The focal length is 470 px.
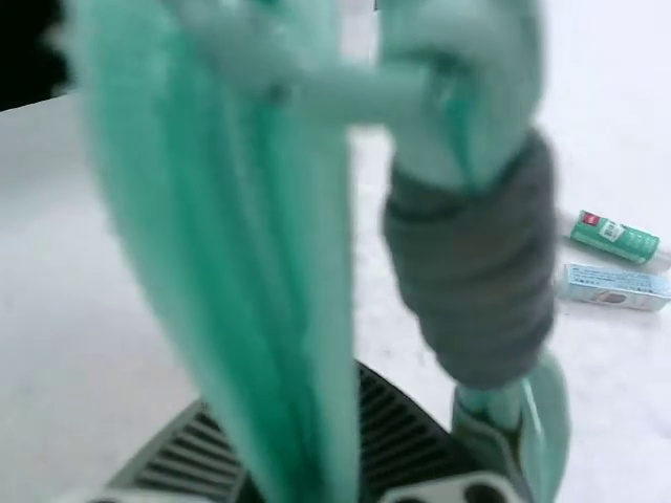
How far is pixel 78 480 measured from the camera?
0.224m

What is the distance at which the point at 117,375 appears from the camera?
0.838ft

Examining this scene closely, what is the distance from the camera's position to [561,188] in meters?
0.340

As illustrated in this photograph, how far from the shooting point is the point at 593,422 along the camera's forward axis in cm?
23.9

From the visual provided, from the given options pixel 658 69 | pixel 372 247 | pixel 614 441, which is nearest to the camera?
pixel 614 441

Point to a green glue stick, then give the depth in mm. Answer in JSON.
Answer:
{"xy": [612, 236], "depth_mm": 296}

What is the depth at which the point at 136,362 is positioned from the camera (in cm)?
26.0

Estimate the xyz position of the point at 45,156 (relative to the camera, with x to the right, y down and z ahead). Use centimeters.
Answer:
(-21.7, -7.2, 35.6)

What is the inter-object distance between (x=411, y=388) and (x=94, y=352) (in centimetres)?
17.5

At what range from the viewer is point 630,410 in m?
0.242

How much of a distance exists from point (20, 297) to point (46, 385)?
0.065m

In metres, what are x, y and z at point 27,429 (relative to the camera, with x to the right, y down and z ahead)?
(-0.155, 0.089, 0.239)

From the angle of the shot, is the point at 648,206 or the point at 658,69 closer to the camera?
the point at 648,206

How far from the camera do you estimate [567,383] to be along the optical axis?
252 millimetres

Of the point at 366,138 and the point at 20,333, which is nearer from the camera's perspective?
the point at 20,333

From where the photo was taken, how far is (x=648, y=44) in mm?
460

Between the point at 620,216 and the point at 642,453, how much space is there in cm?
16.1

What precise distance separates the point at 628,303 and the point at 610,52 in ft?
0.964

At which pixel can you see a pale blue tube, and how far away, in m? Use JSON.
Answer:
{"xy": [617, 289], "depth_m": 0.271}
